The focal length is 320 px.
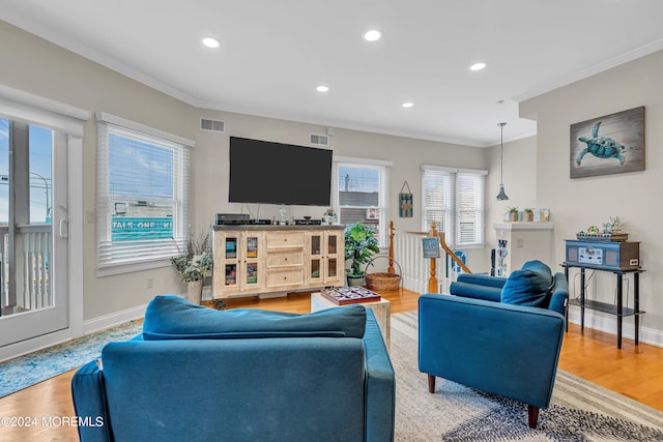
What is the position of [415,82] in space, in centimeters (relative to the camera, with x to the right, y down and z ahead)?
(98, -161, 370)

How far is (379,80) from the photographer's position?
11.9ft

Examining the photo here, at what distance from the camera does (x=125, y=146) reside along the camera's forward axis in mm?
3484

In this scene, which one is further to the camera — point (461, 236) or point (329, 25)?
point (461, 236)

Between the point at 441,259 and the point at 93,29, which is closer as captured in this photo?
the point at 93,29

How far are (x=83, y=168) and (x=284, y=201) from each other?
2.25m

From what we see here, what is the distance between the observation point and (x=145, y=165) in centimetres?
371

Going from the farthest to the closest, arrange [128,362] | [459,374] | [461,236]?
[461,236] > [459,374] > [128,362]

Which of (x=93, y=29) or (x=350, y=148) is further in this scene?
(x=350, y=148)

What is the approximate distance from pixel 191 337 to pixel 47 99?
2.94 m

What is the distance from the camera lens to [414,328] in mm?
3254

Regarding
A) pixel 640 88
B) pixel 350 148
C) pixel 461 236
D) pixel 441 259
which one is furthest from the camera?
pixel 461 236

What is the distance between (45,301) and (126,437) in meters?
2.65

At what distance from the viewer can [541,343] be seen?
162cm

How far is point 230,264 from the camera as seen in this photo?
4.03 meters

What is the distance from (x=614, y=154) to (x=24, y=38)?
17.7 feet

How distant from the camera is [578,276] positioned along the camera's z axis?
345cm

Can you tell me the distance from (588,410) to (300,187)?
372 cm

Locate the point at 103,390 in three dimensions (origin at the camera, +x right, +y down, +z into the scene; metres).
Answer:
(-0.69, 0.52, 0.97)

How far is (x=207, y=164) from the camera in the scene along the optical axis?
4.37 metres

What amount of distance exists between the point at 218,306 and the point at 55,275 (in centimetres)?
161

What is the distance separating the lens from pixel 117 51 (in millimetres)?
3029

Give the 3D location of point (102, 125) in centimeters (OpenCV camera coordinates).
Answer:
(-230, -96, 320)
